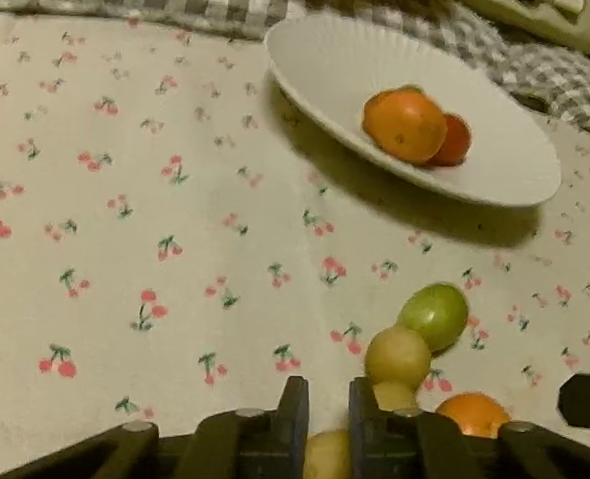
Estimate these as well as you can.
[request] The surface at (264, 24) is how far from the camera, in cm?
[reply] 36.8 cm.
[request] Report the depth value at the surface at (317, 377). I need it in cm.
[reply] It's 19.2 cm away.
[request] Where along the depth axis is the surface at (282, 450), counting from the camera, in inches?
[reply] Roughly 3.9 in from the viewpoint.
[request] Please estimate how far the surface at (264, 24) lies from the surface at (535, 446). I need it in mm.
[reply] The distance is about 356 mm.
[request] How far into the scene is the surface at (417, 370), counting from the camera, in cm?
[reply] 18.8 cm from the camera.
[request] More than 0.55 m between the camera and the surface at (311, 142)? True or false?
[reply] False
